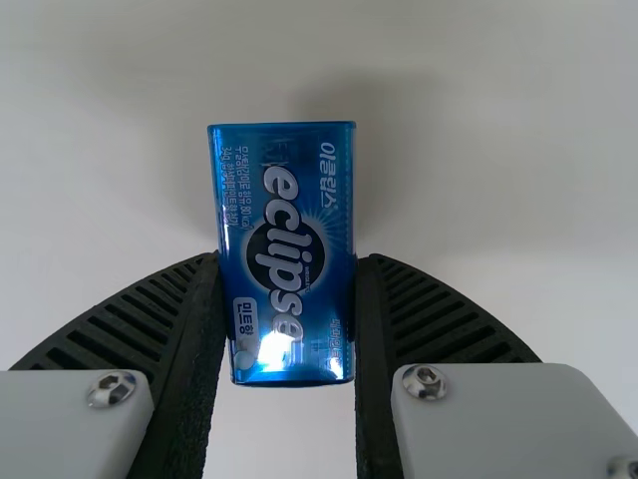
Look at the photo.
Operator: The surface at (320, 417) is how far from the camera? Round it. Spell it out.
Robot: Seventeen centimetres
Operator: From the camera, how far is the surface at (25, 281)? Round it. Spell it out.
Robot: Fifteen centimetres
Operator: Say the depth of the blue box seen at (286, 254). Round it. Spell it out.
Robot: Ten centimetres
